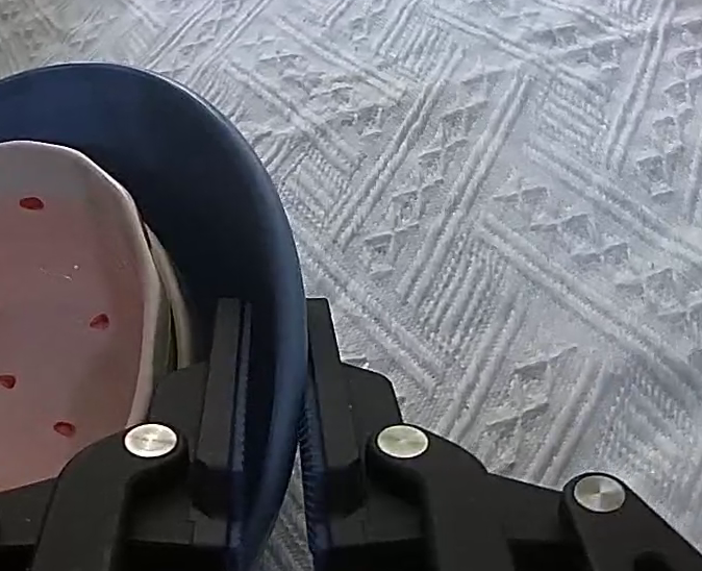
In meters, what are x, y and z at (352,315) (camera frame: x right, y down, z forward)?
(0.001, 0.009, 0.197)

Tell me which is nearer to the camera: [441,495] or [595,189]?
[441,495]

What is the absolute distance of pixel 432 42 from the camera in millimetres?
239

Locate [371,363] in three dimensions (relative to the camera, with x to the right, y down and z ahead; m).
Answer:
(0.006, 0.023, 0.188)

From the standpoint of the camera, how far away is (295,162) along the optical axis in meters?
0.23

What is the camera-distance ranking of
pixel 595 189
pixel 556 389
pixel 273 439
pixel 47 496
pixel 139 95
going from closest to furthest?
pixel 47 496 → pixel 273 439 → pixel 139 95 → pixel 556 389 → pixel 595 189

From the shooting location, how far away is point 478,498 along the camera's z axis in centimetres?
7.5

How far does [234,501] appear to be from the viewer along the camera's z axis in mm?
79

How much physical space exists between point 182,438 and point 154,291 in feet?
0.14

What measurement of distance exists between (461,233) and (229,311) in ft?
0.35

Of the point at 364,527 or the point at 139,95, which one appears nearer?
the point at 364,527

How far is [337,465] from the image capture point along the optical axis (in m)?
0.08

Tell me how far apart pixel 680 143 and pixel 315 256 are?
12.8 centimetres

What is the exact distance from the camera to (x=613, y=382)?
16.5 cm

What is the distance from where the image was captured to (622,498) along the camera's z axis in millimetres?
74

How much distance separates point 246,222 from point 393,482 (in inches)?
2.40

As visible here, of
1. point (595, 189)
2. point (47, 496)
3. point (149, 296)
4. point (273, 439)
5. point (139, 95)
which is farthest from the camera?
point (595, 189)

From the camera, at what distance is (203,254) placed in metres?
0.14

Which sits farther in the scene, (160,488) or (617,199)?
(617,199)

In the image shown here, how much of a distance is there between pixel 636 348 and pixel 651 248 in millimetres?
32

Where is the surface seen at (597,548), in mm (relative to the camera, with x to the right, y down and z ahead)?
(29, 32, 67)

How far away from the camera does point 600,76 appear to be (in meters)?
0.21

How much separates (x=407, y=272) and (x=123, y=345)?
9.1 cm
